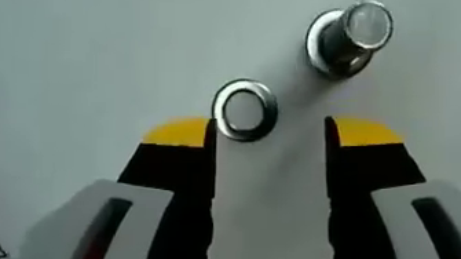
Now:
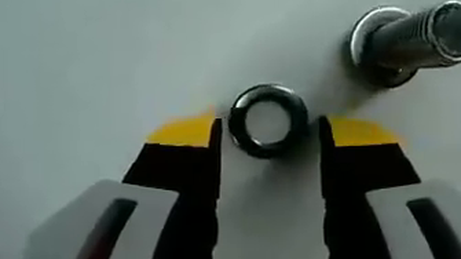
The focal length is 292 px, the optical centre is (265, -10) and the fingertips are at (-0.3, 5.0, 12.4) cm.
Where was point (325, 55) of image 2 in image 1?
[291, 52]
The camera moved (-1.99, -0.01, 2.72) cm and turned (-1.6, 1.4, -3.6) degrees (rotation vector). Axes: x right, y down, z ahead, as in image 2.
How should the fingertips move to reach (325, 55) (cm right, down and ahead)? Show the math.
Match in image 1: (291, 52)
Lens distortion: small
Without the rotation = (291, 52) rotated by (1.6, -1.4, 3.6) degrees = (280, 45)
Parallax in x = 280 - 325 = -45 px
Pixels from centre = 280 - 265 = 15 px
Depth = (focal length * move right - pixels from centre * move ahead) / parallax = (292 * (-1.99) - 15 * 2.72) / (-45) = (-581.08 - 40.8) / (-45) = -621.88 / (-45) = 13.8 cm
Right of the camera = (x - centre x) * depth / focal length = (325 - 265) * 13.8 / 292 = 2.8 cm
Down from the camera = (y - centre y) * depth / focal length = (55 - (-10)) * 13.8 / 292 = 3.1 cm
From the fingertips = (right, down, depth) - fingertips = (2.8, 3.1, 13.8) - (-0.3, 5.0, 12.4) = (3.1, -1.9, 1.4) cm
Is that point where the fingertips would close? no
